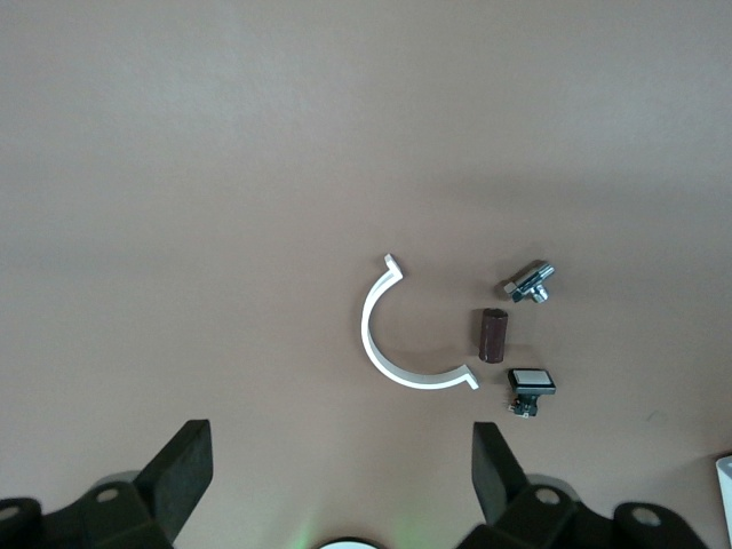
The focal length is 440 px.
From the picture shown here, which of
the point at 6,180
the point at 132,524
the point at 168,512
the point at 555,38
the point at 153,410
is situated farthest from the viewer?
the point at 153,410

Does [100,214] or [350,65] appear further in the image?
[100,214]

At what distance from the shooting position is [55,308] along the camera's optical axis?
21.91 inches

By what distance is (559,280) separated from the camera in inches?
20.74

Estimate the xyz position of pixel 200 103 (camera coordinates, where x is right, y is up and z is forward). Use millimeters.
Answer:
(-183, 190, 477)

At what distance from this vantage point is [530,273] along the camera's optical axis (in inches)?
20.05

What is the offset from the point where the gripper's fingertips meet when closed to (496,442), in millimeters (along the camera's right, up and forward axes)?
(50, 12, -28)

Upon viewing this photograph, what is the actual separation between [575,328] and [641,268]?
0.102m

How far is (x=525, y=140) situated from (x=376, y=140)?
16.1 centimetres

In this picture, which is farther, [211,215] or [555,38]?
[211,215]

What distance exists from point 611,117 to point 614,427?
39.6 centimetres

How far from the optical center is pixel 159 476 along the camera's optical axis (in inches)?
4.53

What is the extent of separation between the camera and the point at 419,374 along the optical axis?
570 mm

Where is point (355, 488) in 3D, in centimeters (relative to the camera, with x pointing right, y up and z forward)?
(-2.1, -30.0, 63.1)

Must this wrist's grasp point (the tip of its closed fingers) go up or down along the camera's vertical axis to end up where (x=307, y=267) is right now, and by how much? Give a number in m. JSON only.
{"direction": "up", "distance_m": 0.077}

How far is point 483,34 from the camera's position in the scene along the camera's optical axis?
44.9cm

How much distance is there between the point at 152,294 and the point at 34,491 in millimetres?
383

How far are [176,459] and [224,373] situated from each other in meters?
0.480

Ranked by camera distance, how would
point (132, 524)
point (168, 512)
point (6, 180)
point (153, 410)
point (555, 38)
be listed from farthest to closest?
point (153, 410), point (6, 180), point (555, 38), point (168, 512), point (132, 524)

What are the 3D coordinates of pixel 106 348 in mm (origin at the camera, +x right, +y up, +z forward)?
(-342, -90, 573)

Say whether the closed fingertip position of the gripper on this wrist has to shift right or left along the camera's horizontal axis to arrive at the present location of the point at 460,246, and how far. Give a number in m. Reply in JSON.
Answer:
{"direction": "right", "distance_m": 0.116}

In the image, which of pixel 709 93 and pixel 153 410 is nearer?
pixel 709 93

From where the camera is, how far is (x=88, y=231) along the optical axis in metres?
0.525

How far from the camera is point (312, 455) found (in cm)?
61.6

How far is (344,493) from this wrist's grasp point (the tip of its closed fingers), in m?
0.530

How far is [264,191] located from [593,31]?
382 millimetres

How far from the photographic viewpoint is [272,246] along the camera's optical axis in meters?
0.524
